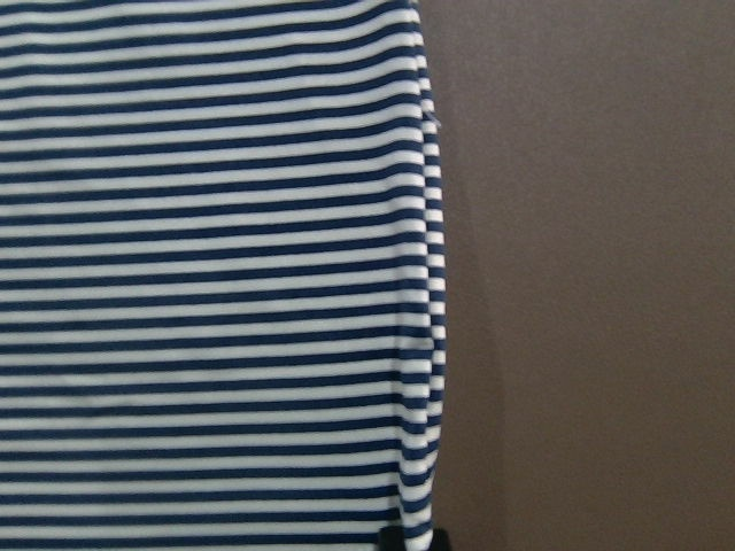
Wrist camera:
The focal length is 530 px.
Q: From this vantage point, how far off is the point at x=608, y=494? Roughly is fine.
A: Around 155 mm.
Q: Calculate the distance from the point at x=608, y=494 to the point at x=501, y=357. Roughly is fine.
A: Around 50 mm.
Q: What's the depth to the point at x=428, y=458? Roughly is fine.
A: Around 144 mm.
